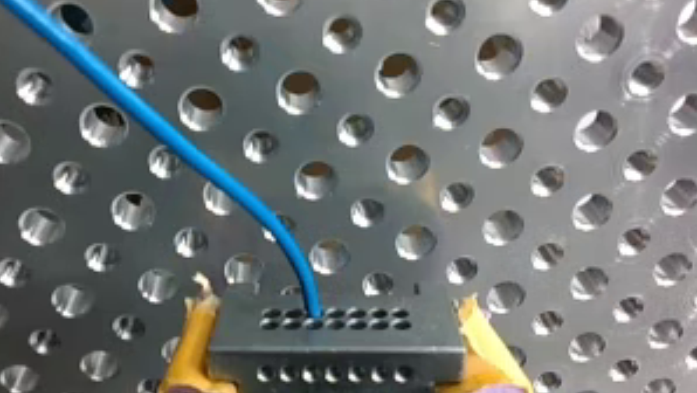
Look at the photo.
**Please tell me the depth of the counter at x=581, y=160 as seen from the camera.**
Roughly 6.2 inches from the viewpoint.

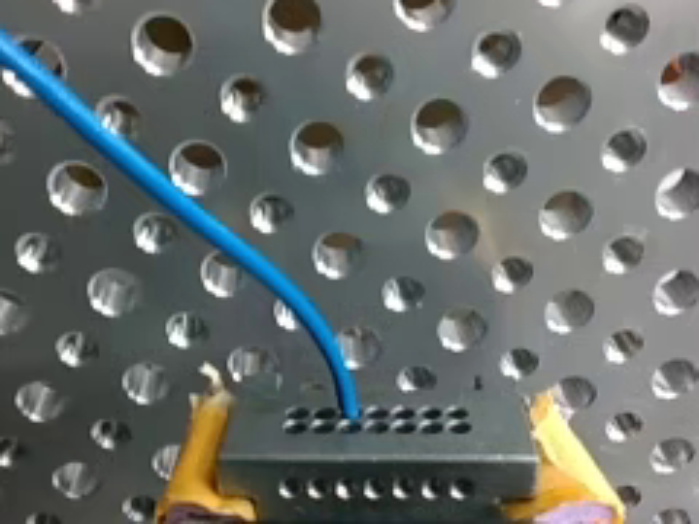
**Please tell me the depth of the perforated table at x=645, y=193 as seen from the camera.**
Roughly 6.0 inches from the viewpoint.

